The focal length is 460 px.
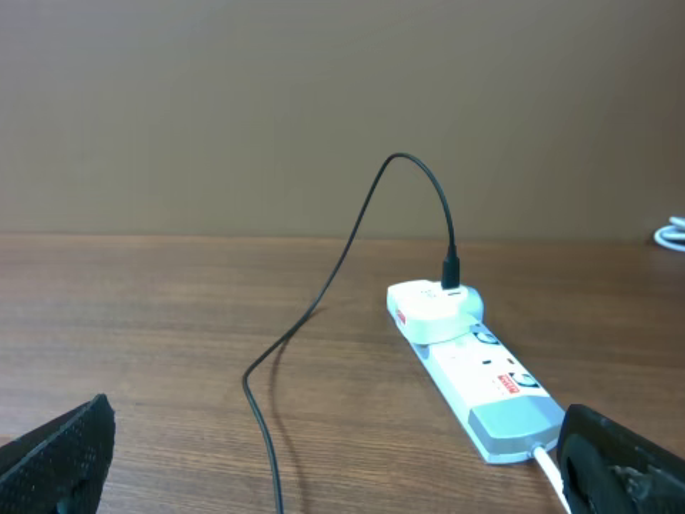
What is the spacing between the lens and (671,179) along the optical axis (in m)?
0.550

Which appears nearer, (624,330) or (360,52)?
(624,330)

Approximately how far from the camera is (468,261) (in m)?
0.555

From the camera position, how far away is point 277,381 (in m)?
0.377

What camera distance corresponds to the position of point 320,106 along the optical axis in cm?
56.3

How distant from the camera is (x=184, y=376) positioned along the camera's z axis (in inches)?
15.22

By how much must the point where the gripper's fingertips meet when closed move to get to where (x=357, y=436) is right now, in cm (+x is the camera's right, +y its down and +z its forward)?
(1.2, 9.0, 22.8)

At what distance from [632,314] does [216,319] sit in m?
0.404

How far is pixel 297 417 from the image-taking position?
342 millimetres

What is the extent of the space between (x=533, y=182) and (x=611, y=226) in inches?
4.66

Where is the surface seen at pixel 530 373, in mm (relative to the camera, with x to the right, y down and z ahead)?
(151, 94, 374)

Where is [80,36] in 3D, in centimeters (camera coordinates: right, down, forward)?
(-32.4, -27.3, 56.2)

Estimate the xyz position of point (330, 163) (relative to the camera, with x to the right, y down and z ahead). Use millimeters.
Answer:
(-16, -120, 593)

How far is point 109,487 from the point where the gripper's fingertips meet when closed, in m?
0.272

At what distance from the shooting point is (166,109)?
0.589 m

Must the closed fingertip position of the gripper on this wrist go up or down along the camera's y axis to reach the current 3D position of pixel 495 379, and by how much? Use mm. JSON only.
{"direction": "down", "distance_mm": 53}

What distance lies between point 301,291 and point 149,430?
0.217 m

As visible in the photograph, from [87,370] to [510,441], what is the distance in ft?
1.133

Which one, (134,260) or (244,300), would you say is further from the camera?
(134,260)

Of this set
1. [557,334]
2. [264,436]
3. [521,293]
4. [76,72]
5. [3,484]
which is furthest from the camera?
[76,72]

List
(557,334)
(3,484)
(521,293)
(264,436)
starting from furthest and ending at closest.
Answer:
(521,293) → (557,334) → (264,436) → (3,484)

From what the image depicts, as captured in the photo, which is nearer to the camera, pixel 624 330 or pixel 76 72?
pixel 624 330

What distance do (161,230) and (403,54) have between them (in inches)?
16.08

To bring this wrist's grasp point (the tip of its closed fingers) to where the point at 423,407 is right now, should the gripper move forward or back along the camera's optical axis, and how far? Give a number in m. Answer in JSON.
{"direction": "forward", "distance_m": 0.251}

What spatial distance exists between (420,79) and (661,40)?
253 mm

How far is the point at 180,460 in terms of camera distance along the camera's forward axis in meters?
0.310

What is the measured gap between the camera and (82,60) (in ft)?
1.888
